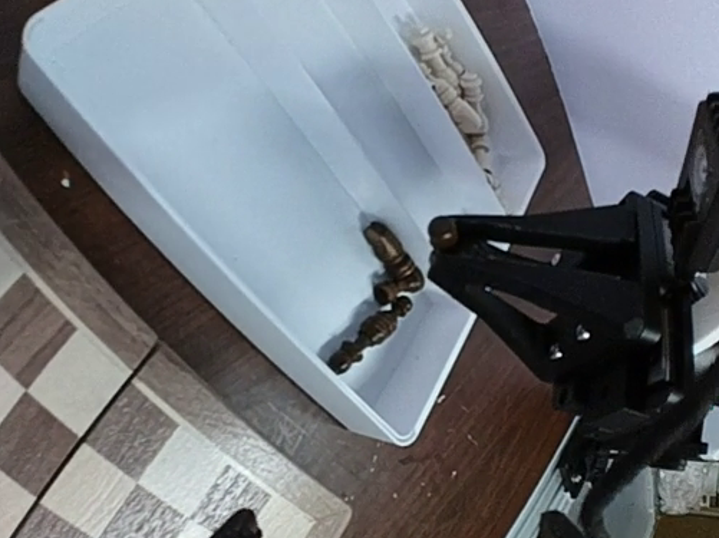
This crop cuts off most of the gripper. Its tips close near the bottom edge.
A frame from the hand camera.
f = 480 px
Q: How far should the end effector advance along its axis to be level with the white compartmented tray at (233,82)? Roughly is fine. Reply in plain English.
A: 19 centimeters in the pointing direction.
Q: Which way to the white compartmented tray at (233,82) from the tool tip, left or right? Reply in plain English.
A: Left, I think.
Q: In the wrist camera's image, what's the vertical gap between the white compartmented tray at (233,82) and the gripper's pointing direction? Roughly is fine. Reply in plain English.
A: Target offset 9 centimeters up.
